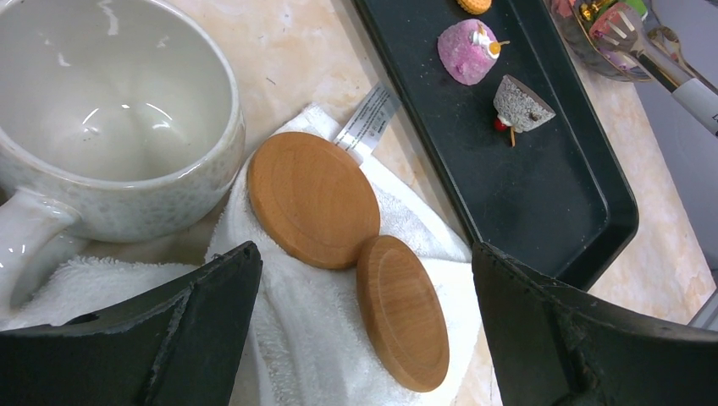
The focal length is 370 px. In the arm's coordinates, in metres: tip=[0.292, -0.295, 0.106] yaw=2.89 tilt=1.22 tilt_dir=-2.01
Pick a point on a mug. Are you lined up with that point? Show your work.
Mug: at (109, 119)
Spot straight below the gripper: (319, 265)
Gap right in the picture: about -0.110 m
Gap up in the picture: about 0.071 m
Picture right, in the arm's axes = (cos(yaw), sin(yaw)) = (cos(2.89), sin(2.89)) = (-0.969, 0.249)
Picture up, in the arm's axes = (-sin(yaw), cos(yaw)) = (-0.249, -0.969)
Move = gap right * picture right + gap up * picture up = -0.110 * (-0.969, 0.249) + 0.071 * (-0.249, -0.969) = (0.089, -0.096) m
Goal = tip + move = (0.292, -0.295) + (0.089, -0.096) = (0.381, -0.391) m
Length of the move = sqrt(0.089^2 + (-0.096)^2) = 0.131 m
Lined up (within 0.02 m)? 0.131 >= 0.02, so no
